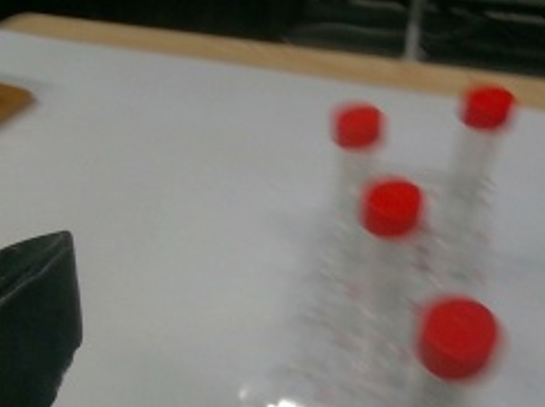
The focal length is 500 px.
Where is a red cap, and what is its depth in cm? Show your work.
Location: (461, 328)
Endpoints: (457, 298), (457, 378)
Size in the image = 378 - 298 = 80 px
Real size: about 2.0 cm
Distance from the camera = focal length * real size / size in the image = 500 * 2.0 / 80 = 12.5 cm
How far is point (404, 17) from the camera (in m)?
2.033
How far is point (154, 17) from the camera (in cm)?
160.4
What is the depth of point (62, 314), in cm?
8.0
